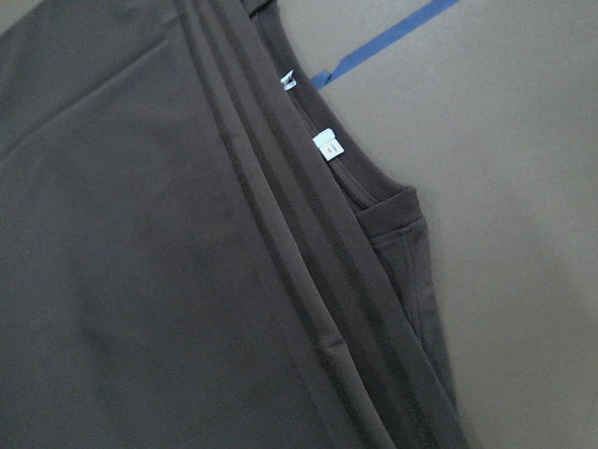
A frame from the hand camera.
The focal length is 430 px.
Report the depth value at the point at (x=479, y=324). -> Around 9.0 inches.
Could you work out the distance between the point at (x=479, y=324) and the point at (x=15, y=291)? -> Around 13.3 inches.
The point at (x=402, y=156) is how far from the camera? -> Around 10.1 inches.
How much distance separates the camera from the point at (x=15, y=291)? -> Around 13.4 inches.
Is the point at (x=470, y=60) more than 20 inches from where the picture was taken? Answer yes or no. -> No.
